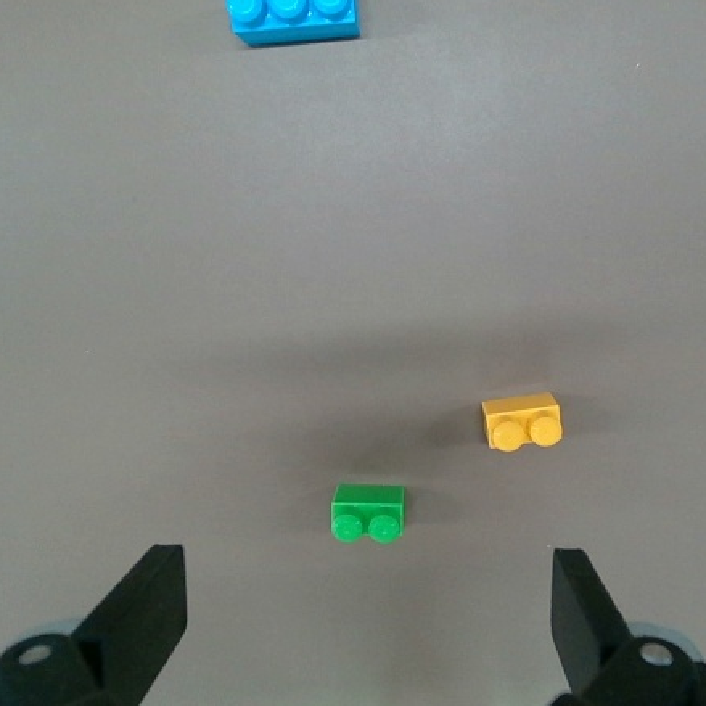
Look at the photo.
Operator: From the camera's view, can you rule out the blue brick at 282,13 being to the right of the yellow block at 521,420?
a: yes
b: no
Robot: a
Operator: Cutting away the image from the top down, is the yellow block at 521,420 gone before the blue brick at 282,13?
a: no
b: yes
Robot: a
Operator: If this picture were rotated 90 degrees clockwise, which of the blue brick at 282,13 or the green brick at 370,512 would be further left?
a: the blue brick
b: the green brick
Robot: b
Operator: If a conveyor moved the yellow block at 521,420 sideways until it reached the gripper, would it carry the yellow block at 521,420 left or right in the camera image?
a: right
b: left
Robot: b
